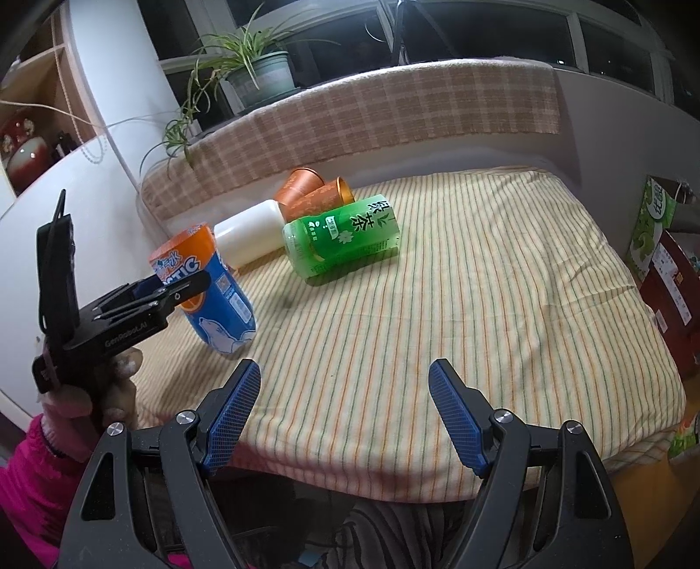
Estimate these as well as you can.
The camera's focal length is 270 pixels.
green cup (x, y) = (345, 236)
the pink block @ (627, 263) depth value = No pink block visible.
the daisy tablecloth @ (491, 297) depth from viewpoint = Not visible.
